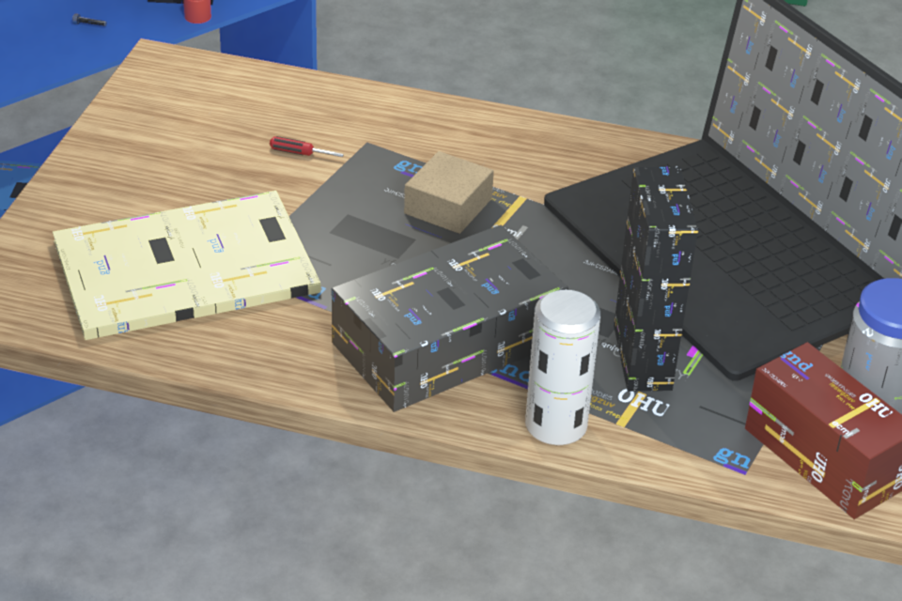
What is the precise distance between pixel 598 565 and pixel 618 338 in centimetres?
100.4

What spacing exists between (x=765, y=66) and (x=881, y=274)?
23.7 centimetres

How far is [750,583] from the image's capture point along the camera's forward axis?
2.526 metres

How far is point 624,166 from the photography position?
5.906 ft

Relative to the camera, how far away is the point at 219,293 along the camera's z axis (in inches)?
64.00

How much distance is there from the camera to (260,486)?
8.649 feet

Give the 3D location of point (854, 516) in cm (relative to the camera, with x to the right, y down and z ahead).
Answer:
(32.9, 17.6, 144.9)

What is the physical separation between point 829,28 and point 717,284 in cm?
217.9

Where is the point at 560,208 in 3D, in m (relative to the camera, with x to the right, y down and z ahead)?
(0.107, -0.090, 1.742)

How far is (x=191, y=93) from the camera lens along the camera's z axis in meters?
1.895

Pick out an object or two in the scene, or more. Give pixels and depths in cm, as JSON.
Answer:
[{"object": "book", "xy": [183, 264], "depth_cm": 165.6}, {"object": "can", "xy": [562, 366], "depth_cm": 144.3}]

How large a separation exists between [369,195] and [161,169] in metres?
0.214

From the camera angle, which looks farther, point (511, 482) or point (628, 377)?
point (511, 482)

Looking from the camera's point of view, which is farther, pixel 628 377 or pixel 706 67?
pixel 706 67

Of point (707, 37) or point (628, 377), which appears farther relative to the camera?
point (707, 37)

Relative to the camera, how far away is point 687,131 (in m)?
3.390

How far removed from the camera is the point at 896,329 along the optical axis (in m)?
1.436

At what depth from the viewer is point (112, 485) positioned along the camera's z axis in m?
2.627
